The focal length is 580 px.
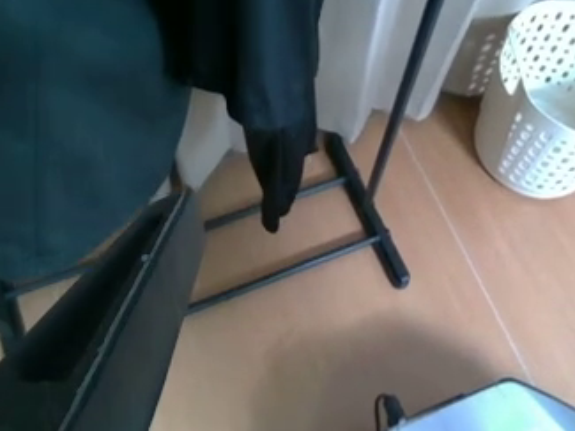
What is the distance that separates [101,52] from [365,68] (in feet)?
2.58

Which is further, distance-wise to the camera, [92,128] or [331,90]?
[331,90]

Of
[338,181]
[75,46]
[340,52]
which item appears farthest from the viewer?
[338,181]

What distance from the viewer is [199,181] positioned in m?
1.30

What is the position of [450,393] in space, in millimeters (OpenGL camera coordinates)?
(333, -364, -1136)

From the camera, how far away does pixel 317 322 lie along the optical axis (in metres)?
1.21

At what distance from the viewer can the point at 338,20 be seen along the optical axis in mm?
1032

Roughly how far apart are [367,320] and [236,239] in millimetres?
338

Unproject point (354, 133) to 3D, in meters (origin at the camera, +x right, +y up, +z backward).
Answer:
(0.162, 0.194, -1.357)

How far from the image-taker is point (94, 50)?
16.12 inches

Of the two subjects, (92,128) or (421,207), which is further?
(421,207)

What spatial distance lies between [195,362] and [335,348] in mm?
277

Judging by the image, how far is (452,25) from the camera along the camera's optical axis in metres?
1.12

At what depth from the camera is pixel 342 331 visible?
3.927 feet

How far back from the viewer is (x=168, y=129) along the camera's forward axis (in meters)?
0.55

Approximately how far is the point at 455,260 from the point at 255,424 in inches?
22.06

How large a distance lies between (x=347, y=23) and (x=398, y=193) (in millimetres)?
469

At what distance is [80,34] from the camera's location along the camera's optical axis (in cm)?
39.4

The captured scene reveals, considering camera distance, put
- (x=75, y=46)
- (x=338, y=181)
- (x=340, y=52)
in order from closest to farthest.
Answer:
(x=75, y=46), (x=340, y=52), (x=338, y=181)

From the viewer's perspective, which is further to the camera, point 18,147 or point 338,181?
point 338,181

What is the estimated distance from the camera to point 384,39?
108.6 centimetres

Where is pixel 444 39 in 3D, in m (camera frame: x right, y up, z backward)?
(0.324, 0.362, -1.156)

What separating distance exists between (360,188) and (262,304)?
35.2 centimetres
